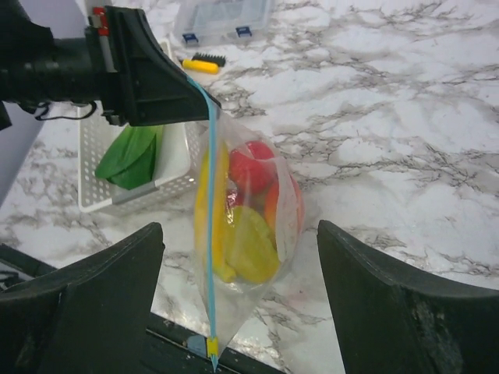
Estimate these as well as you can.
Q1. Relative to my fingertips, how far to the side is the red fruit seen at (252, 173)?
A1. 0.008 metres right

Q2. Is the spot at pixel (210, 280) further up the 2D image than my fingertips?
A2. No

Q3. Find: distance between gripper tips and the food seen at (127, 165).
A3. About 0.429 metres

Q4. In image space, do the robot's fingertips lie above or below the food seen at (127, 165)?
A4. Below

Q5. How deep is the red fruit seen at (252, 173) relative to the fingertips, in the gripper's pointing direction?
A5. About 0.140 metres

